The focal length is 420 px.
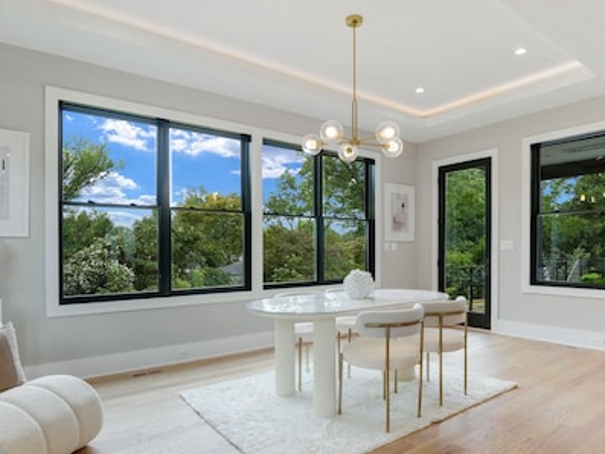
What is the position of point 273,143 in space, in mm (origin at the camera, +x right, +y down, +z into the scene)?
(-327, -966, 5122)

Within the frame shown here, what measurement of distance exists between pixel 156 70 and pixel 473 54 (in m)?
2.97

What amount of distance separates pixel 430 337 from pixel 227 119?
3.11 meters

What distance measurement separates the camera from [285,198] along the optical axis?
517 cm

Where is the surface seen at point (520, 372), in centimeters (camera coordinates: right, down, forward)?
(200, 133, 362)

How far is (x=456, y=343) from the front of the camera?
2.95 metres

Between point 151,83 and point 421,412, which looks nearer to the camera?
point 421,412

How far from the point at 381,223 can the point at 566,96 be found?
2.64 metres

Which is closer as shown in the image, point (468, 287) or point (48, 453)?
point (48, 453)

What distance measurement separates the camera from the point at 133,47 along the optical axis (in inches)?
145

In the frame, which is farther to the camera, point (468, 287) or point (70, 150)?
point (468, 287)

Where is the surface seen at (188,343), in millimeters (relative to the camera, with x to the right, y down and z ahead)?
(-1152, 1199, 4268)

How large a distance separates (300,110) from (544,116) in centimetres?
293

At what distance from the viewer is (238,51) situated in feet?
13.5

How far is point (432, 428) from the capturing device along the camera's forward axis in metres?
2.54

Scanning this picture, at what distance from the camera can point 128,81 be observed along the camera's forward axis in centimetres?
416

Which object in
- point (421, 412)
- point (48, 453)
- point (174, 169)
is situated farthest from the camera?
point (174, 169)

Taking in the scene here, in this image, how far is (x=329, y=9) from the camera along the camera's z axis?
11.0ft

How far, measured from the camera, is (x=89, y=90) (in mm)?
3957

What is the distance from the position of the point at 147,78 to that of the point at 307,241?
8.08ft

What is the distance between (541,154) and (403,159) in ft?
6.29

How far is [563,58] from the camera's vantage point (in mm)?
4114

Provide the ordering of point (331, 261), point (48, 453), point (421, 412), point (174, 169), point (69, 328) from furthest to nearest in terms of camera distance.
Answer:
point (331, 261), point (174, 169), point (69, 328), point (421, 412), point (48, 453)
